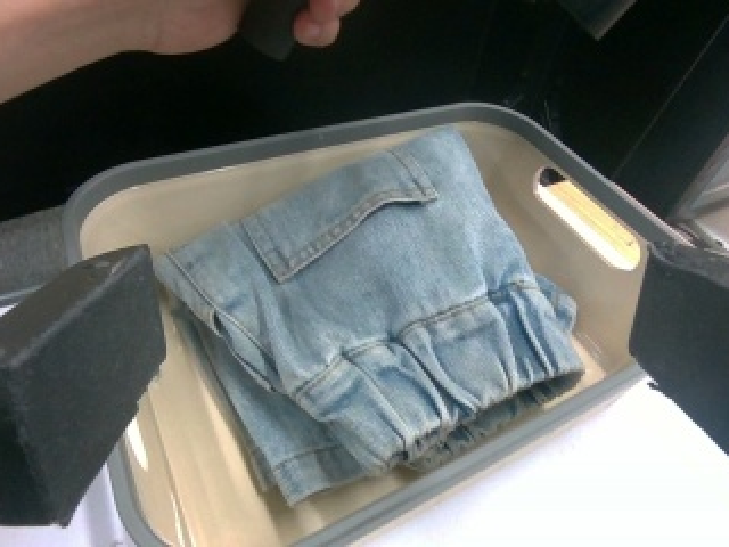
If you stretched a string from the spot at (329, 226) straight to the spot at (62, 507), how long would it be?
(a) 202mm (b) 364mm (c) 1187mm (d) 658mm
(a)
Which one's nearer, the spot at (83, 365) or the spot at (265, 477)?
(a) the spot at (265, 477) (b) the spot at (83, 365)
(b)
Compute the depth of the spot at (563, 286) in camera coordinates.
(a) 681mm (b) 463mm (c) 1002mm (d) 315mm
(d)
Does the spot at (338, 162) lie beyond 500mm of the camera?
(a) No (b) Yes
(a)
distance from the spot at (338, 162) to the spot at (563, 286)?
(a) 42mm (b) 315mm (c) 83mm (d) 161mm
(d)
Going by depth from the camera, is the spot at (329, 226) the nearer one relative to the spot at (550, 51)?
(a) Yes (b) No
(a)
